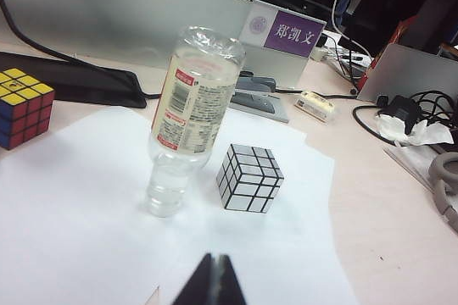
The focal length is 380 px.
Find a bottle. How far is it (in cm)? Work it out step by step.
Location: (192, 115)
Edge pixels: (155, 113), (217, 133)
Apparent size = √((217 - 155)² + (133 - 113)²) = 65 px
Physical size ≈ 6.1 cm
Distance from the camera = focal length × physical size / apparent size = 380 × 6.1 / 65 = 35.7 cm
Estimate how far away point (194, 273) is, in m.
0.367
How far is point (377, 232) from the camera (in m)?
0.535
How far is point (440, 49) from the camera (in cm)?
125.2
